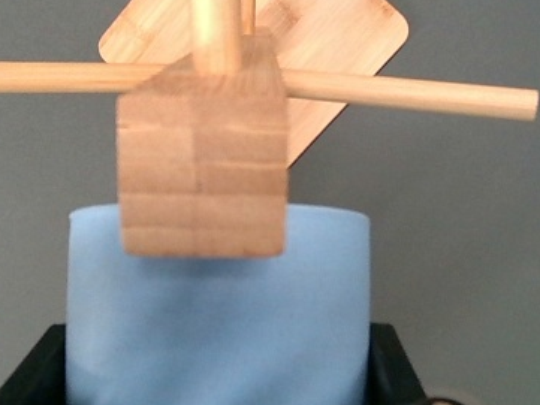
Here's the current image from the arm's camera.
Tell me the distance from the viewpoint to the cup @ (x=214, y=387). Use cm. 11 centimeters
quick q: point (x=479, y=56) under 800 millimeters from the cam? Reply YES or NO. YES
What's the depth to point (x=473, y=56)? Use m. 0.41 meters
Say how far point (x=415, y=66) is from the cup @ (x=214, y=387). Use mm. 350 millimeters
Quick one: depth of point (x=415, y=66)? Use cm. 41 centimeters
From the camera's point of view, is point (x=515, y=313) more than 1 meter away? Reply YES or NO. NO
